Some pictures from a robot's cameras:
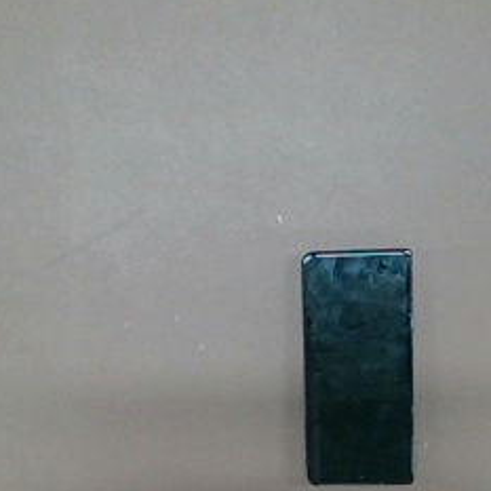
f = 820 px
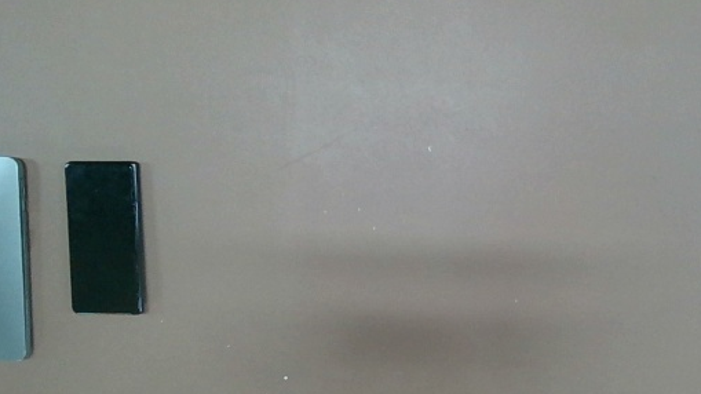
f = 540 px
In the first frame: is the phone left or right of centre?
Right

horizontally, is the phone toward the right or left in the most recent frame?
Left

